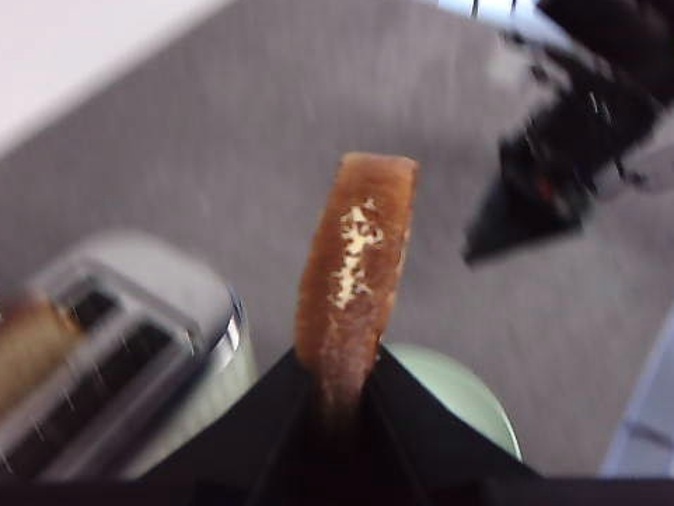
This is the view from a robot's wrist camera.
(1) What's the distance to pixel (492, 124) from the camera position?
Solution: Roughly 82.9 cm from the viewpoint.
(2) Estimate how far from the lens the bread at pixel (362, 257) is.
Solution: It's 10.9 cm away.
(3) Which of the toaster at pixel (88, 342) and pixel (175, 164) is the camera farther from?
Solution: Pixel (175, 164) is deeper.
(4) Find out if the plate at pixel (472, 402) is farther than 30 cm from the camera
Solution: yes
